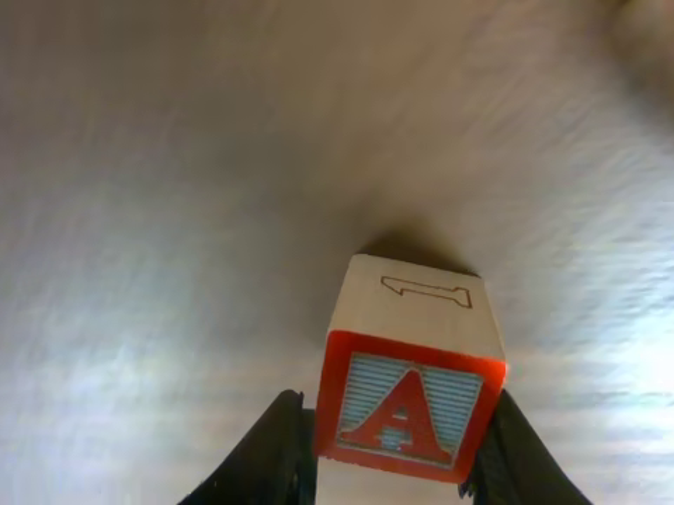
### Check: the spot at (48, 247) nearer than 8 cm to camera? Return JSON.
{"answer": false}

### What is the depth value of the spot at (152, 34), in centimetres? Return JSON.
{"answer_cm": 8.9}

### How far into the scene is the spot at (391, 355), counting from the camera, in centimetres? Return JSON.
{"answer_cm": 7.3}

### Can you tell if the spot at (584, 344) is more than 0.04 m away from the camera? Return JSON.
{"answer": true}

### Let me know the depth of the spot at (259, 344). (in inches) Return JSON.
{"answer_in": 4.6}

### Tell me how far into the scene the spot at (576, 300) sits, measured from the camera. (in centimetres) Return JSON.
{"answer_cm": 9.7}

